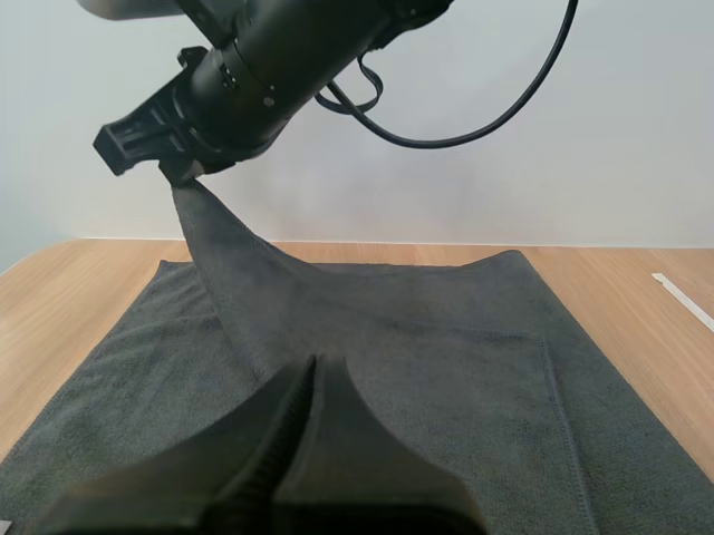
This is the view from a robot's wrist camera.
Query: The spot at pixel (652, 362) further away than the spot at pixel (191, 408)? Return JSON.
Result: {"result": true}
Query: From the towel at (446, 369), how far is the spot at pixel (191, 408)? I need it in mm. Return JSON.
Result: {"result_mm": 177}
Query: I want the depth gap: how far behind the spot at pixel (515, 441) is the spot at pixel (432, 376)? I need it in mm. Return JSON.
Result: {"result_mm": 47}
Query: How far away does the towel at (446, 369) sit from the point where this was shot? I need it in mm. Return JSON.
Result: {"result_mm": 313}
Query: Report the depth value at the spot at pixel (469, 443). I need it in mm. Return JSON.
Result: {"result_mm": 260}
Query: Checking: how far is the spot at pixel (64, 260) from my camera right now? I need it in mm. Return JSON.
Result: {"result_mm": 452}
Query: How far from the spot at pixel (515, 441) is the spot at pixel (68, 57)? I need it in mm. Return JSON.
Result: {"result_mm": 493}
